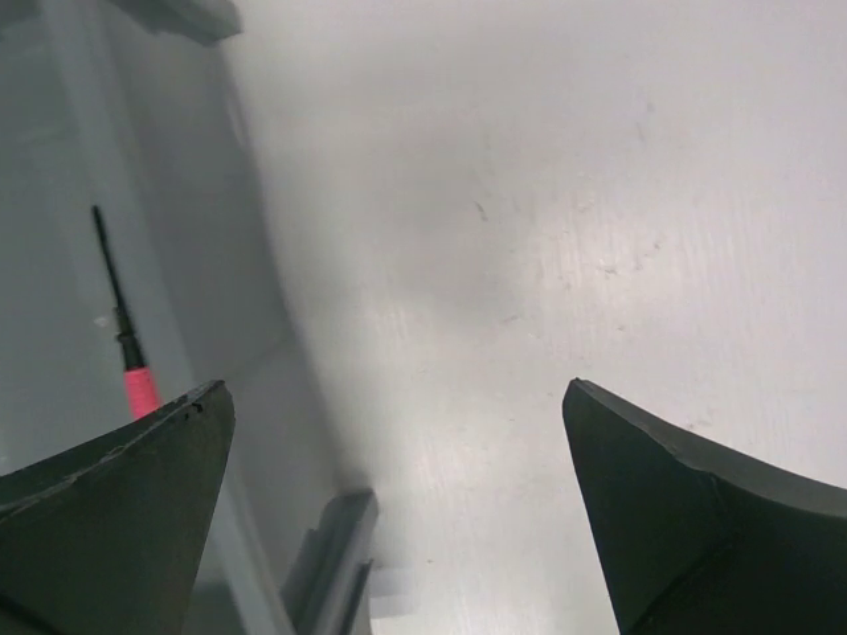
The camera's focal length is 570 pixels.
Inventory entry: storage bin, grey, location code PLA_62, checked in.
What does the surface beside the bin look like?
It is a pale, whitish flat surface with small scuffs and marks.
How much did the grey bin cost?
Can't tell from the photo.
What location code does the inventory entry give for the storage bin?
The location code given for the storage bin is PLA_62.
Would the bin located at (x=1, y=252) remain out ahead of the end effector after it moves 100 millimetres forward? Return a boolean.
True
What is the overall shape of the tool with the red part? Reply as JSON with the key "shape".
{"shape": "long and thin"}
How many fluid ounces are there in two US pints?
There are 32 US fluid ounces in two US pints.
